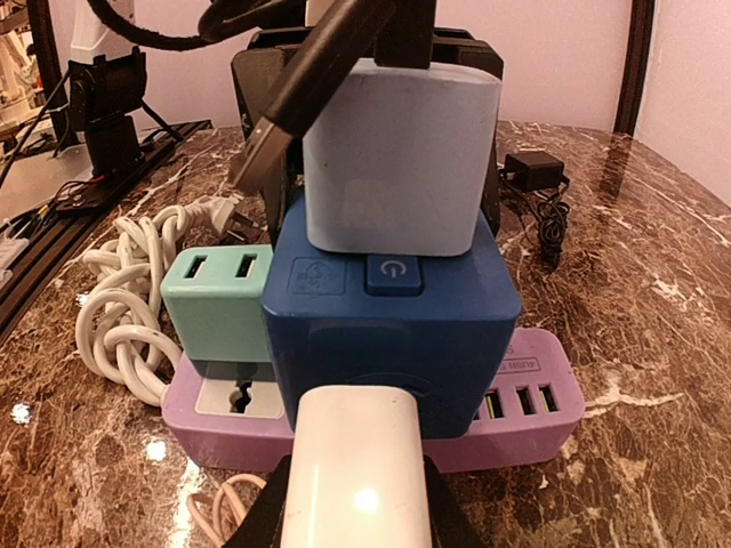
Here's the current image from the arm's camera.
**Question:** nearer the camera? the surface at <516, 506> or the surface at <89, 305>
**Answer:** The surface at <516, 506>.

**Question:** What's the distance to the surface at <321, 264> from the camera position? I need it in cm.
**Answer:** 9.4 centimetres.

**Question:** Estimate the true distance between the surface at <89, 305> and the surface at <321, 264>. I need it in cm.
**Answer:** 13.9 centimetres.

**Question:** Is it the surface at <27, 375> or the surface at <434, 103> that's closer to the camera?
**Answer:** The surface at <434, 103>.

**Question:** From this vantage point, how far off is the surface at <400, 104>? I need it in cm.
**Answer:** 7.3 centimetres.

**Question:** Depth reading at the surface at <107, 264>? I need it in cm.
**Answer:** 20.2 centimetres.

**Question:** I'm wondering how far the surface at <107, 264> is from the surface at <516, 506>. I need it in cm.
**Answer:** 24.2 centimetres.

**Question:** Let me check the distance from the surface at <27, 375> to the surface at <434, 103>. I need it in cm.
**Answer:** 25.1 centimetres.

